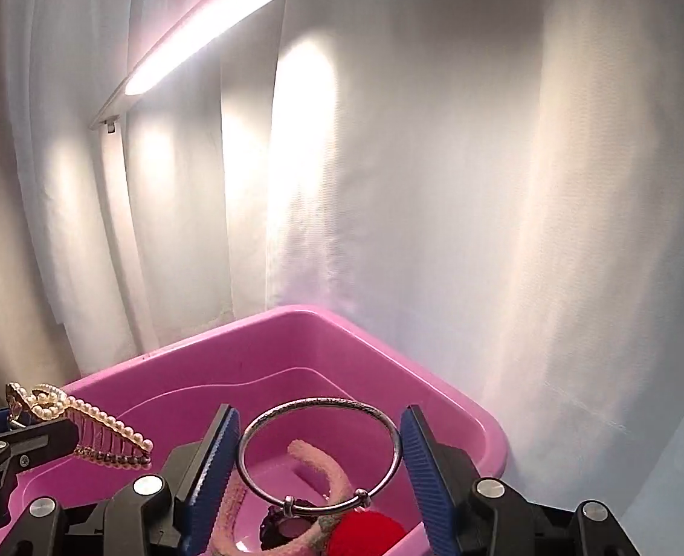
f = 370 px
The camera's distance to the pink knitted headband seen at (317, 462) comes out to thirteen inches.
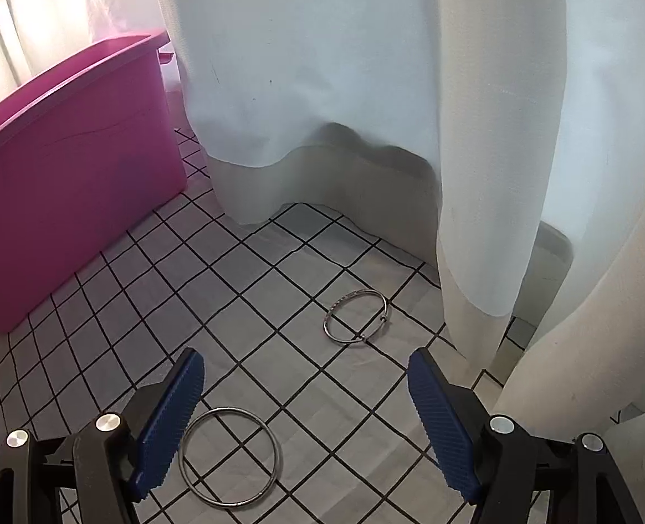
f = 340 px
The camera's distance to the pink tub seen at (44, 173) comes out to eight inches.
